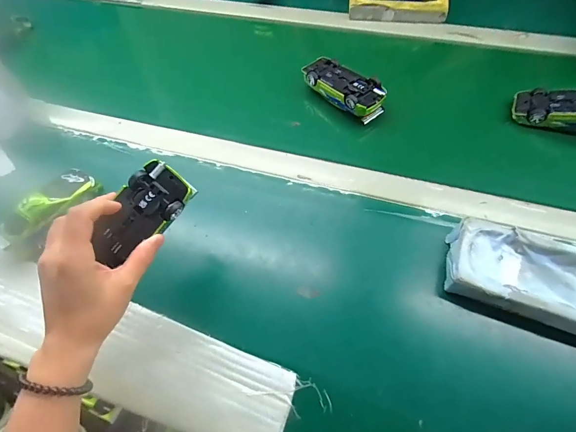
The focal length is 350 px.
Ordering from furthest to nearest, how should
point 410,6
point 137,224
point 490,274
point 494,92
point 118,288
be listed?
point 410,6
point 494,92
point 490,274
point 137,224
point 118,288

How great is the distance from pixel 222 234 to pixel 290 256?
0.139 metres

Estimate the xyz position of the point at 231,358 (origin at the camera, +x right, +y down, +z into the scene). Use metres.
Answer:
(-0.057, 0.143, 0.344)

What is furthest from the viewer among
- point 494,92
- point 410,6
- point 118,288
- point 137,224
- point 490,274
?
point 410,6

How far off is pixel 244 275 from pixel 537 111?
0.522m

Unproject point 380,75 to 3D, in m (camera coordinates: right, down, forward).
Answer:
(0.179, -0.275, 0.685)

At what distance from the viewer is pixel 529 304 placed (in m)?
0.337

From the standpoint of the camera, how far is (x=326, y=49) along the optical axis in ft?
2.382

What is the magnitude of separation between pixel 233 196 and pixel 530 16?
67.9 cm

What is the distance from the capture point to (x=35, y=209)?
1.300 ft

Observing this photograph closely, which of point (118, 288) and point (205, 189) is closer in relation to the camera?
point (118, 288)

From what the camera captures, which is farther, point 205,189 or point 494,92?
point 205,189

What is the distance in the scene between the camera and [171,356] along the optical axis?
0.350m

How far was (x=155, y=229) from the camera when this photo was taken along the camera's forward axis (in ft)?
1.026

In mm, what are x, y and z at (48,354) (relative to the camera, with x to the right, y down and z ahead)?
(-186, 108, 259)

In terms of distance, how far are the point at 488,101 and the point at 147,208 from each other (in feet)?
1.662

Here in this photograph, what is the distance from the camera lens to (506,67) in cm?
51.3

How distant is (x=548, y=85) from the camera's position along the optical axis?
49.2cm

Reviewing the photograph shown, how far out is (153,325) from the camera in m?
0.364

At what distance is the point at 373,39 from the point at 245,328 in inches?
24.22

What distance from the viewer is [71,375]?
26.3cm

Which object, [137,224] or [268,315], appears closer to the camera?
[137,224]

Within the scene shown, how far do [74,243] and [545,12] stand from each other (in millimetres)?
885
